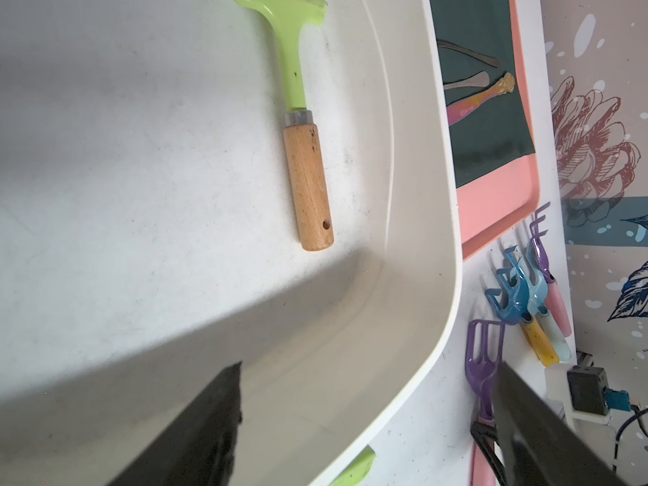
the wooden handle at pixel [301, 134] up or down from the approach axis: up
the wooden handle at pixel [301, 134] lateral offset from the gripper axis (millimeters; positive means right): -42
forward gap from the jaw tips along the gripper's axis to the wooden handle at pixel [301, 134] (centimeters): 13.8
